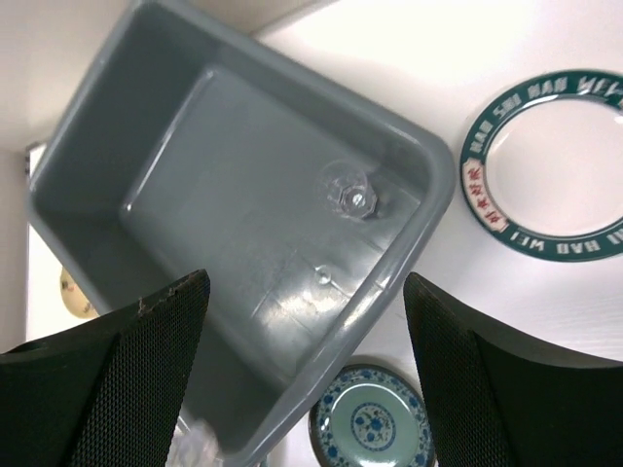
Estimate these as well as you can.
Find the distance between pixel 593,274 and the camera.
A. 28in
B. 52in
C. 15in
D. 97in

C.

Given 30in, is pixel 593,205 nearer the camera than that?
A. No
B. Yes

B.

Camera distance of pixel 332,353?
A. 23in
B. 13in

B.

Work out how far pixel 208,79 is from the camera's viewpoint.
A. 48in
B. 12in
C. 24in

C.

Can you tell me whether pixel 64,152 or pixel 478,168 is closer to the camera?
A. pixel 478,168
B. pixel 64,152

A.

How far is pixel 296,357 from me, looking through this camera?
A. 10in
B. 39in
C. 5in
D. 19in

D.

